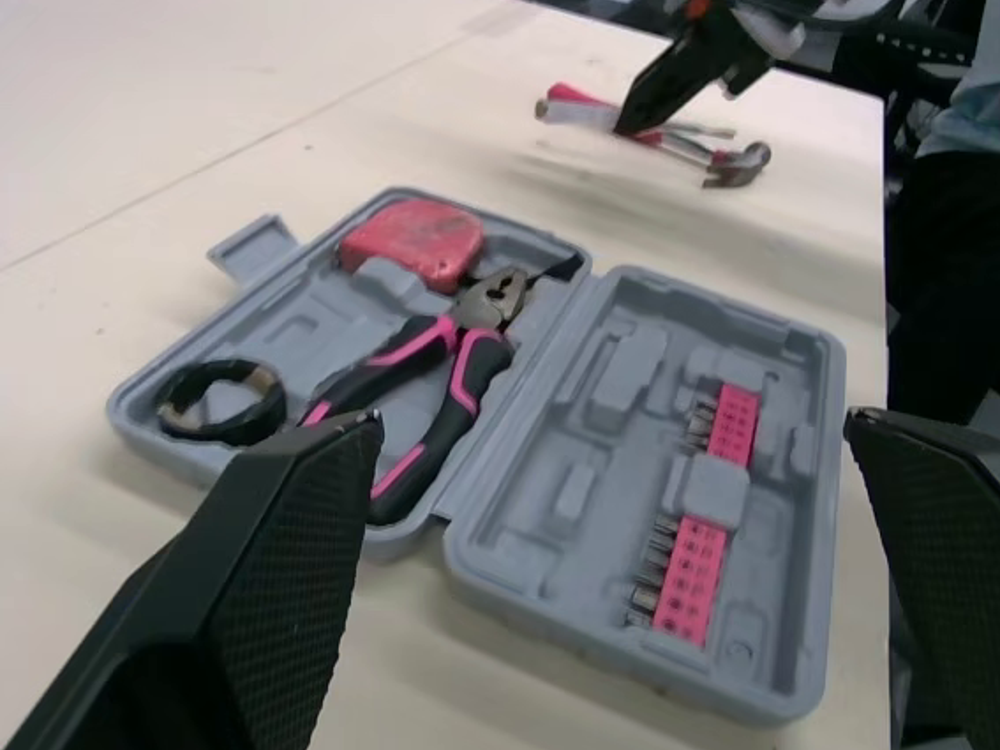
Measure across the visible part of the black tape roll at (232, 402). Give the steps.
Physical size ≈ 4.4 cm
Opposite edges: (156, 402), (284, 402)
Apparent size = 284 - 156 = 128 px
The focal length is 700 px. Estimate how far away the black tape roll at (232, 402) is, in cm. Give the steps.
Distance = focal length × physical size / apparent size = 700 × 4.4 / 128 = 24.1 cm
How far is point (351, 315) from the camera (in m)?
0.308
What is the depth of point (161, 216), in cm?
36.9
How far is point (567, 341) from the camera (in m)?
0.302
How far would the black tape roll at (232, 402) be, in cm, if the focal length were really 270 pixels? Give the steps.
Distance = focal length × physical size / apparent size = 270 × 4.4 / 128 = 9.3 cm
